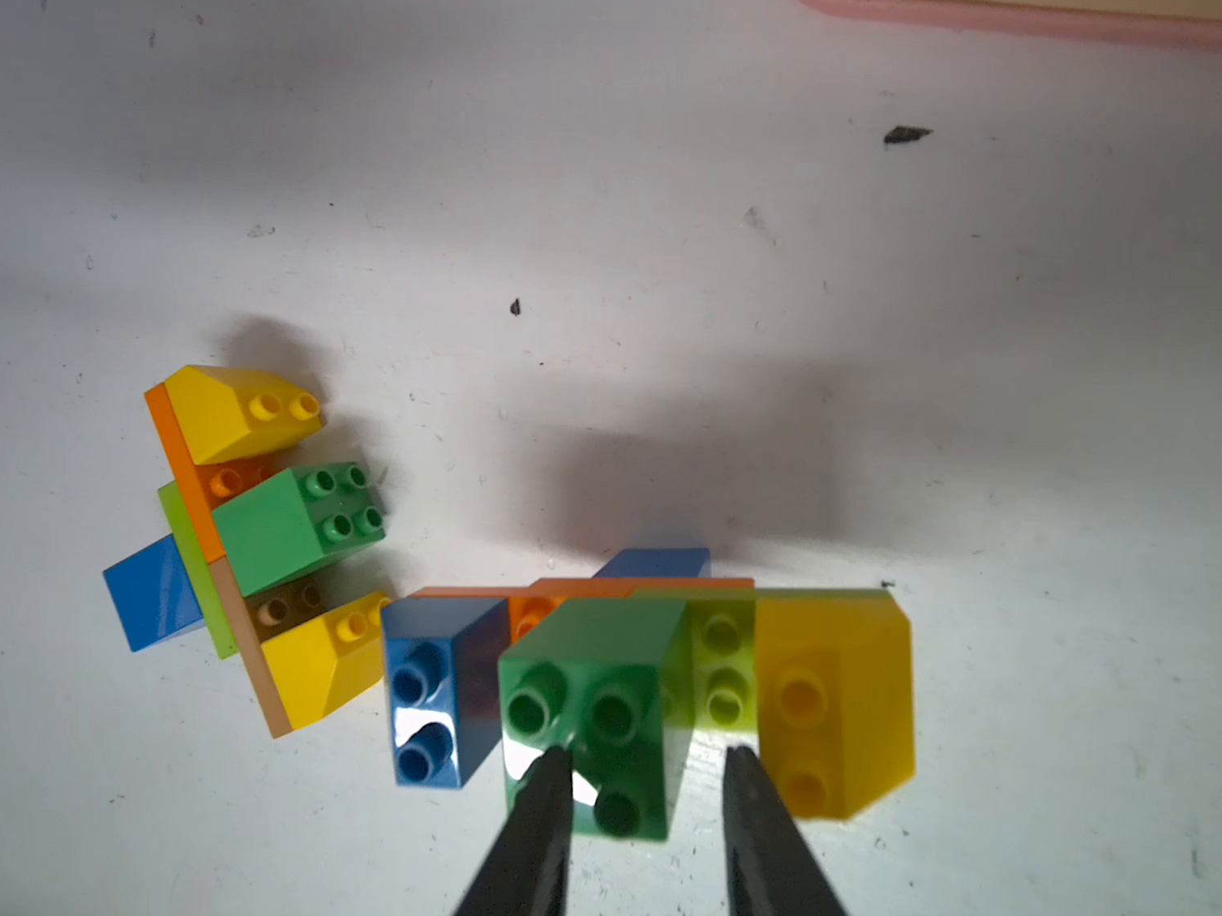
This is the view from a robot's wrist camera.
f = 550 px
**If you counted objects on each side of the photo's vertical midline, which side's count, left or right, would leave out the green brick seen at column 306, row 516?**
Right

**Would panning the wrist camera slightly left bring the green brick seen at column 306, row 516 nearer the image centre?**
Yes

